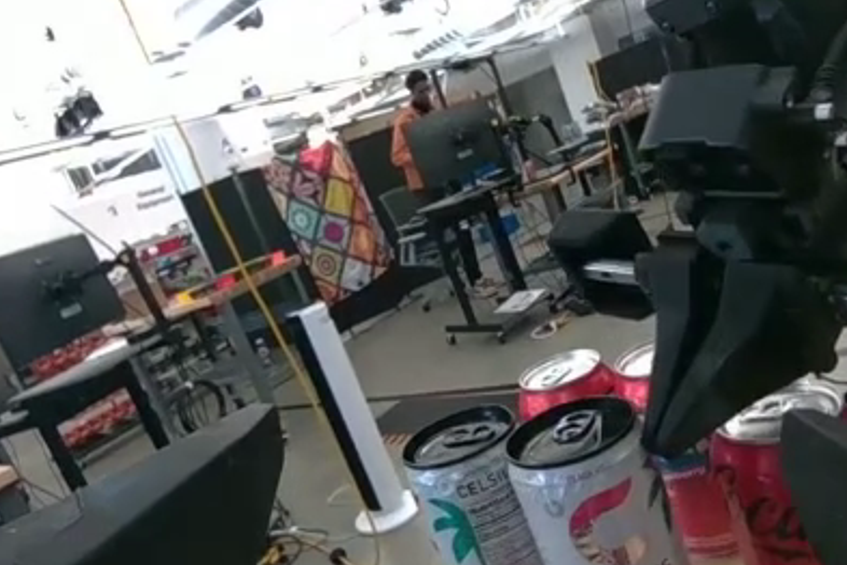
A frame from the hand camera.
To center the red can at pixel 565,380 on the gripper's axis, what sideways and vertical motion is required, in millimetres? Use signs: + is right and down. [47, 127]
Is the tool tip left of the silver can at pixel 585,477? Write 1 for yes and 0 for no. 1
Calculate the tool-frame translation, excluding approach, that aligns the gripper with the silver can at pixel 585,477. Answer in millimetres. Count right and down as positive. [31, 87]
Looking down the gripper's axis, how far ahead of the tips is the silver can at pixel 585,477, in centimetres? 12.2
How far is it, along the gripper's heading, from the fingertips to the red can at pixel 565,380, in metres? 0.290
